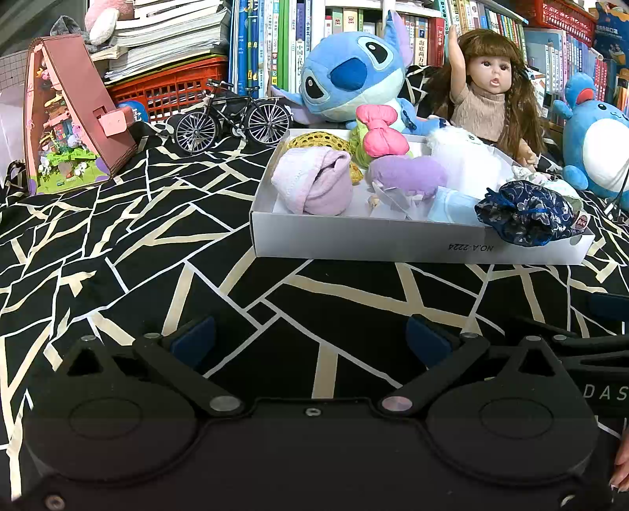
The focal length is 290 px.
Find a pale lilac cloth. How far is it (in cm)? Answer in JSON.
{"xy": [311, 178], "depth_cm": 20.5}
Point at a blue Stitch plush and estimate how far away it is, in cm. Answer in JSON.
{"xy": [352, 70], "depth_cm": 30.1}
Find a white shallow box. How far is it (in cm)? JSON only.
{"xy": [278, 235], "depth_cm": 18.4}
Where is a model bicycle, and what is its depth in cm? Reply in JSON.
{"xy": [263, 121], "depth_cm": 40.1}
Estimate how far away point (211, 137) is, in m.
0.40
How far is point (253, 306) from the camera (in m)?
0.16
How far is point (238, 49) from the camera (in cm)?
36.7
